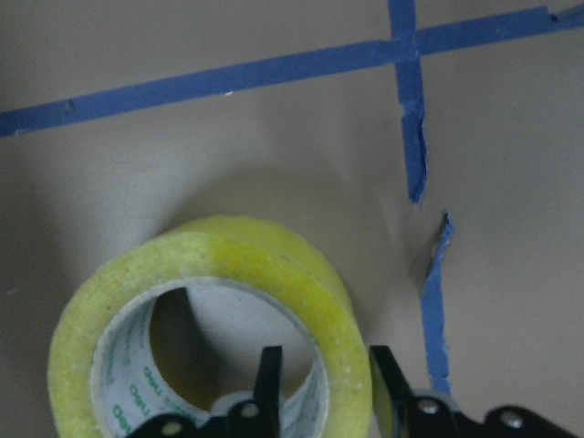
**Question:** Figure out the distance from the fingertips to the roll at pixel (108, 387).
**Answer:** Approx. 7.8 cm

